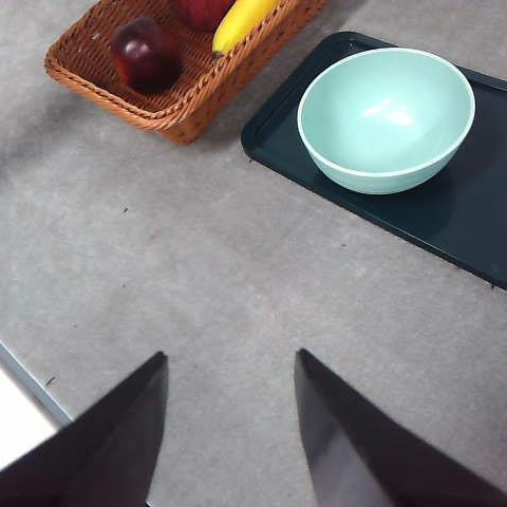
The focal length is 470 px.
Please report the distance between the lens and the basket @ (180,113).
38.9 centimeters
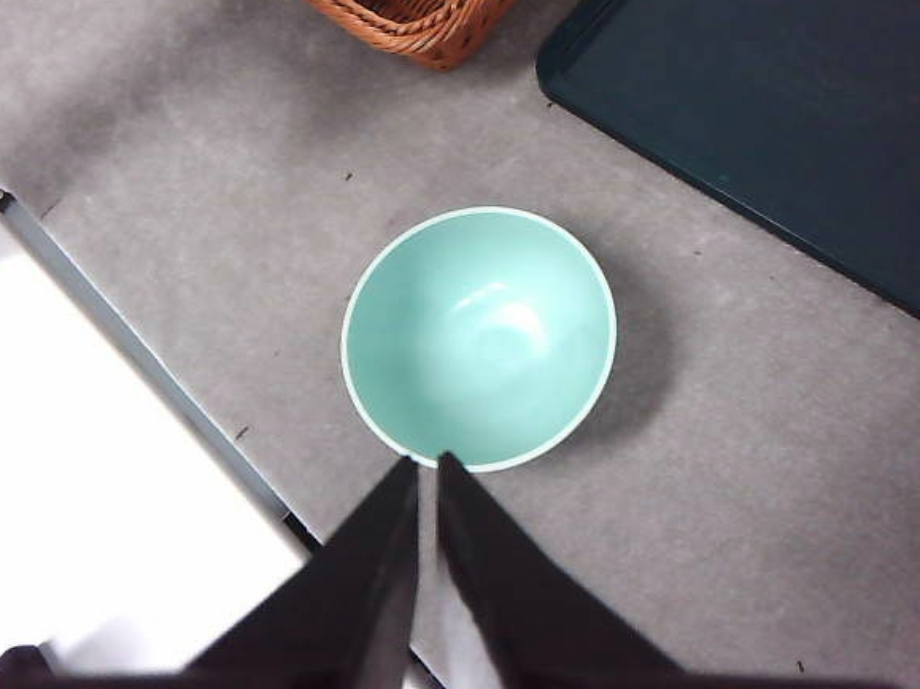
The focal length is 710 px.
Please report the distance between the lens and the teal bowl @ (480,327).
36.2 centimeters
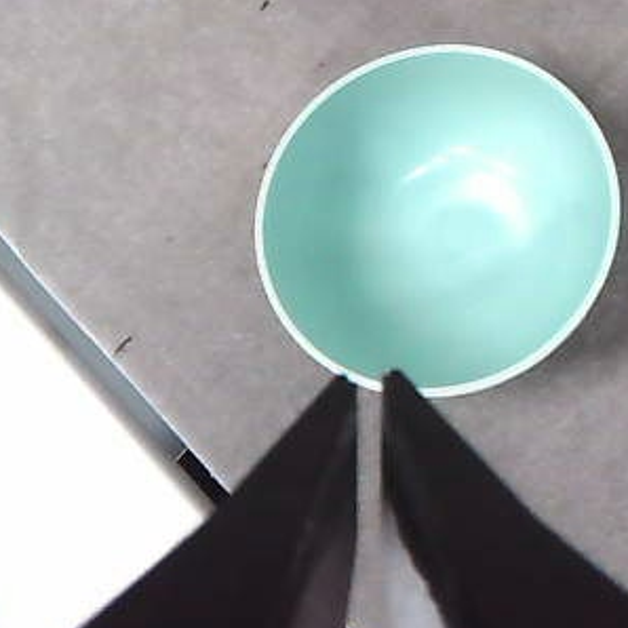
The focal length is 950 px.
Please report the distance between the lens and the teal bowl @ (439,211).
36.1 centimeters
